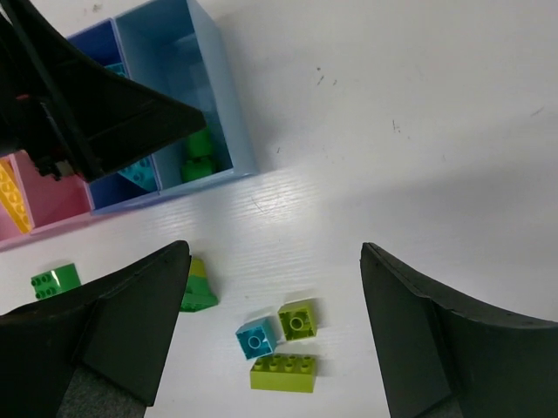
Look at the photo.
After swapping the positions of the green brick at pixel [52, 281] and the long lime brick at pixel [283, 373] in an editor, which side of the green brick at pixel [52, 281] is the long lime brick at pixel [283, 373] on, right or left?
left
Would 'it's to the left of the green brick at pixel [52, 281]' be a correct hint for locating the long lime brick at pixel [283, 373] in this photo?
no
